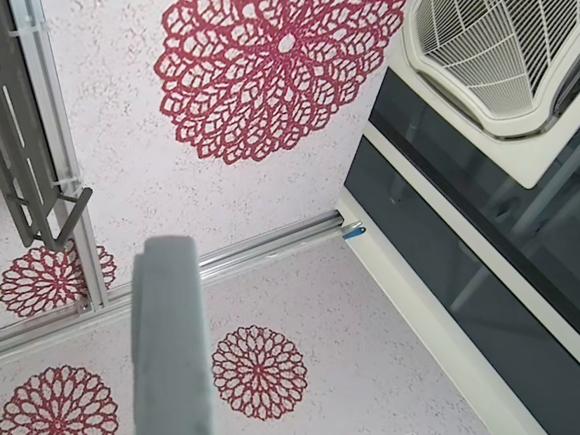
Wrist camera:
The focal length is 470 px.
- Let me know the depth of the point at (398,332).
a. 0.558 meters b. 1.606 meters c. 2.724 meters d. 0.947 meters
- d
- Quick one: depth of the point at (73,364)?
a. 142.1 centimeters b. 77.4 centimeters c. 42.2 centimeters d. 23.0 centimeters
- b
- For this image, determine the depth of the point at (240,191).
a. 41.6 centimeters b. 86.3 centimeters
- b
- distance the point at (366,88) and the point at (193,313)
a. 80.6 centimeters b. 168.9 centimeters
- a
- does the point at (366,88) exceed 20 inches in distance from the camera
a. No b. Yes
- b
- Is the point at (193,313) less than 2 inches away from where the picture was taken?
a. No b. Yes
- a
